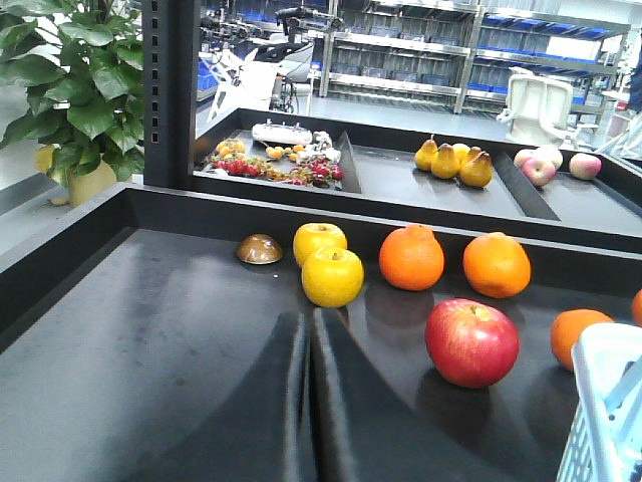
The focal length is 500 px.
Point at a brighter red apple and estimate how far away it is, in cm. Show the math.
Location: (471, 336)
Edge pixels: (457, 385), (483, 305)
Apparent size = sqrt((483 - 457)**2 + (385 - 305)**2) = 84 px
Physical size ~ 9.2 cm
Depth = focal length * physical size / apparent size = 500 * 9.2 / 84 = 54.8 cm
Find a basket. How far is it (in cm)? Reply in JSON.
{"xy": [603, 452], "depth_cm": 30.1}
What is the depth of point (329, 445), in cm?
7.7
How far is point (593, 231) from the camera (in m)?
0.95
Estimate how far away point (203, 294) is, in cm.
68.8
